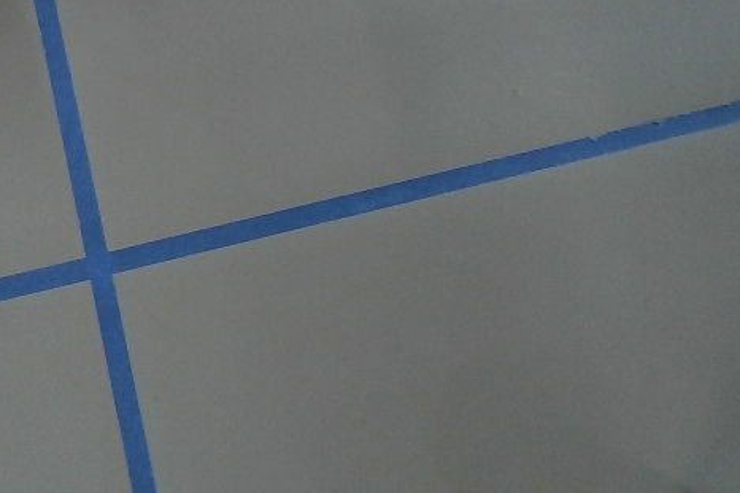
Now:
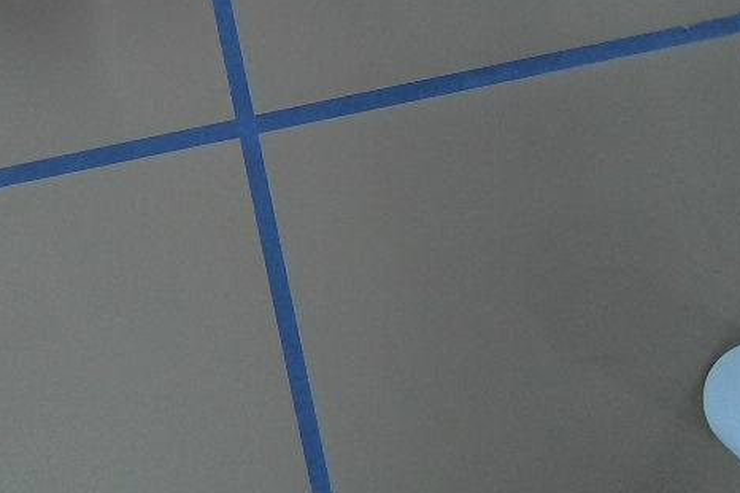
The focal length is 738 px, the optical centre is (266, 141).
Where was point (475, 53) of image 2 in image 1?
[362, 172]
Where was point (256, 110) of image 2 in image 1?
[110, 246]
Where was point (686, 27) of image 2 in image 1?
[594, 138]
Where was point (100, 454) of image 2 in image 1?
out of view
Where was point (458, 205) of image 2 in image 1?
[350, 354]
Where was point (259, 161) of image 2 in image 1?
[113, 308]
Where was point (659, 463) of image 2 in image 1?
out of view
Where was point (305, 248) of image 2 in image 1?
[169, 415]
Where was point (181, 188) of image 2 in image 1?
[18, 345]
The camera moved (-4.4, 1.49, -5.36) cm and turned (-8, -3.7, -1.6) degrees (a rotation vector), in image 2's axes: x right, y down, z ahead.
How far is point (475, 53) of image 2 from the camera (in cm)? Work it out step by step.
Same point in image 1: (362, 172)
Lens distortion: small
With the camera's turn undone = (362, 172) rotated by (8, 3.7, 1.6) degrees = (412, 72)
Disparity in x = 412 − 475 = -63 px
Pixels from centre = 412 − 266 = 146 px
Depth = (focal length × move right − pixels from centre × move ahead) / disparity = (738 × (-4.4) − 146 × (-5.36)) / (-63) = (-3247.2 − (-782.56)) / (-63) = -2464.64 / (-63) = 39.1 cm
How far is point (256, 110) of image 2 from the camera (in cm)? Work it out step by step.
Same point in image 1: (110, 246)
Lens distortion: small
With the camera's turn undone = (110, 246) rotated by (8, 3.7, 1.6) degrees = (159, 138)
Disparity in x = 159 − 256 = -97 px
Pixels from centre = 159 − 266 = -107 px
Depth = (focal length × move right − pixels from centre × move ahead) / disparity = (738 × (-4.4) − (-107) × (-5.36)) / (-97) = (-3247.2 − 573.52) / (-97) = -3820.72 / (-97) = 39.4 cm
